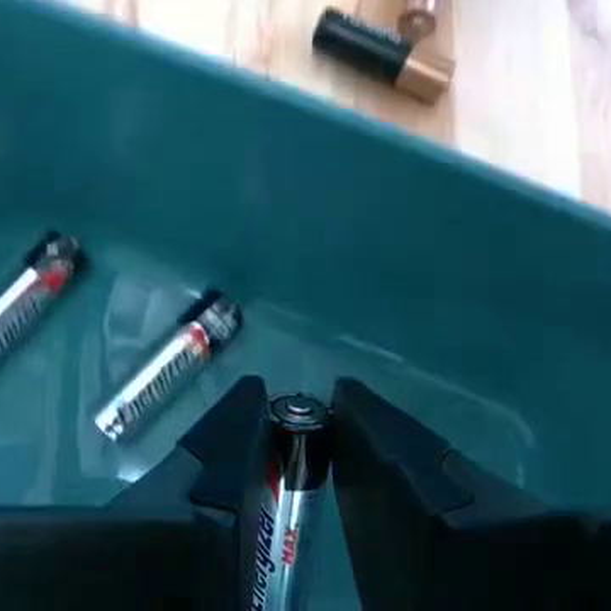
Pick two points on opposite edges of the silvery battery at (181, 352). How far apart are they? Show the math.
Physical size ≈ 4.8 cm
Edges: (103, 432), (230, 302)
Apparent size = sqrt((230 - 103)^2 + (432 - 302)^2) = 182 px
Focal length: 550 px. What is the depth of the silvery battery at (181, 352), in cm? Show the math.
Depth = focal length * physical size / apparent size = 550 * 4.8 / 182 = 14.5 cm
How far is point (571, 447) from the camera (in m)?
0.147
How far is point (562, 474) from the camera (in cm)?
15.2
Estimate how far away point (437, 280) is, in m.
0.126
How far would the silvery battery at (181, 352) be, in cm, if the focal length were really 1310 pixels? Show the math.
Depth = focal length * physical size / apparent size = 1310 * 4.8 / 182 = 34.5 cm
